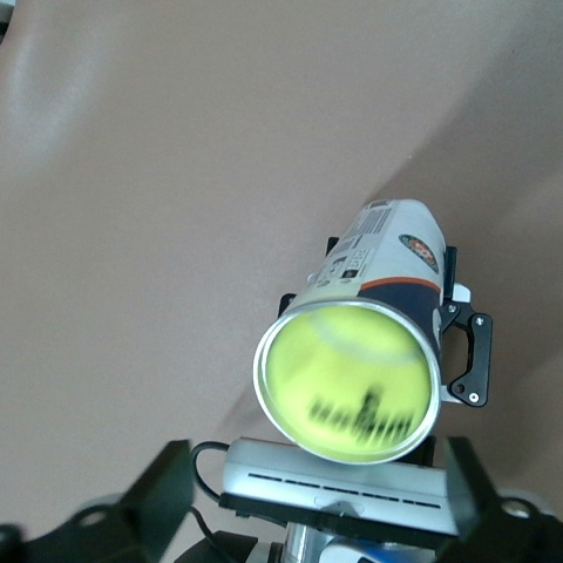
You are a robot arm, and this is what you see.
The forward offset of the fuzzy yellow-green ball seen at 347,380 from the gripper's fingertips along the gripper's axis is 2.8 centimeters.
